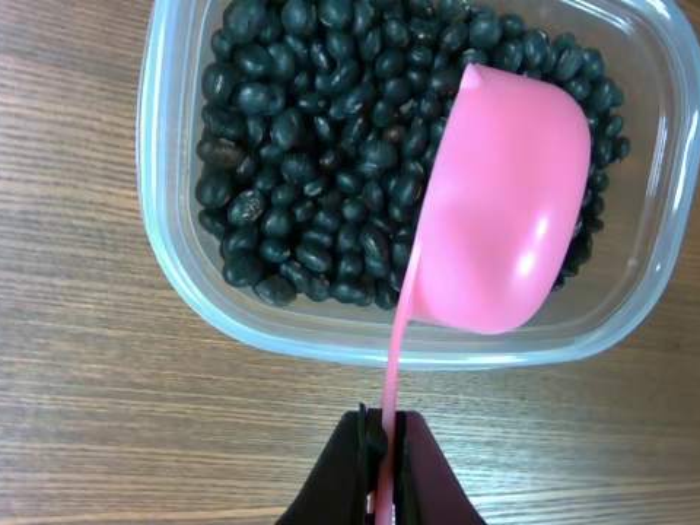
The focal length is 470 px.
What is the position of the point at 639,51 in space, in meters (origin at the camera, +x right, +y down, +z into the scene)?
(0.090, -0.066, 0.140)

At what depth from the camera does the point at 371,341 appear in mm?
132

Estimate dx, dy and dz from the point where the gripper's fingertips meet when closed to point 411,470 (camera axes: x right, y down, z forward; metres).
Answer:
(0.002, -0.005, -0.028)

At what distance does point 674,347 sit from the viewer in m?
0.25

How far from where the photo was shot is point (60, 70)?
165mm

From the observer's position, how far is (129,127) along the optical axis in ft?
0.56

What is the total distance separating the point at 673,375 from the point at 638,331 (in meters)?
0.04

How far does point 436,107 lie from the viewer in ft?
0.45

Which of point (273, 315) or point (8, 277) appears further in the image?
point (8, 277)

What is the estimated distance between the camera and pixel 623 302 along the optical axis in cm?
15.0

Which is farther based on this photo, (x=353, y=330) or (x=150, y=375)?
(x=150, y=375)

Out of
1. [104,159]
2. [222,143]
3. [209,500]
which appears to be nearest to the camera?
[222,143]

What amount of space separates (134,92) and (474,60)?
0.12 m

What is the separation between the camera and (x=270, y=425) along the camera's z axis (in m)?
0.21

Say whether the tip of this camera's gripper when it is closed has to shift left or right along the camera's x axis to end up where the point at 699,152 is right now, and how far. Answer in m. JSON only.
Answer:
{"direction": "right", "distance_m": 0.104}

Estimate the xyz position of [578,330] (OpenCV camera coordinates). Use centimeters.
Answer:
(7.4, 2.2, 14.9)

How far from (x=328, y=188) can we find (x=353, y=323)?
4.0 cm

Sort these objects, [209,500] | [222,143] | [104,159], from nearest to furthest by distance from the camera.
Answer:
1. [222,143]
2. [104,159]
3. [209,500]

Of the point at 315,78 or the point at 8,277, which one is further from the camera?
the point at 8,277

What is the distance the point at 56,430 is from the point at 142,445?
0.102ft

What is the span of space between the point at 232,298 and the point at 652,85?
0.473 feet

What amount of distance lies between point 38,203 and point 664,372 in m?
0.31

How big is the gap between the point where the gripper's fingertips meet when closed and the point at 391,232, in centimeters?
6.3

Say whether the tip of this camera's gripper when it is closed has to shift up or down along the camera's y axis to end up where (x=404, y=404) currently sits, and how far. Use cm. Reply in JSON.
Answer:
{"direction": "down", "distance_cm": 3.2}

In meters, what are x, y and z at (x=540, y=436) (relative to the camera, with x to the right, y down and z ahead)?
(0.100, 0.092, 0.242)

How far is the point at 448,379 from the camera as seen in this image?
0.22 m

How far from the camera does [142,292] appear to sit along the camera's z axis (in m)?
0.18
